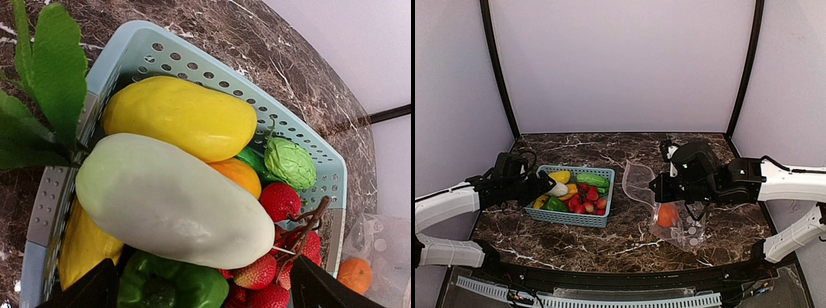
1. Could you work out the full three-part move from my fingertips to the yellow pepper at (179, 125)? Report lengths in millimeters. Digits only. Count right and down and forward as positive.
(-16, -47, +73)
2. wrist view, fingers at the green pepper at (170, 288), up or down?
down
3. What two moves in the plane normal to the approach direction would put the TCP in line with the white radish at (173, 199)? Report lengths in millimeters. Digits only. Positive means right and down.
(-13, -34)
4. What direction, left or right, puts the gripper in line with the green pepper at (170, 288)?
left
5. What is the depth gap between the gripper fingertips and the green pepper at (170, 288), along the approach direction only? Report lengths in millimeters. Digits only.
10
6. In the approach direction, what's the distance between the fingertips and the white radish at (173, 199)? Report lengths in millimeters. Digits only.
11
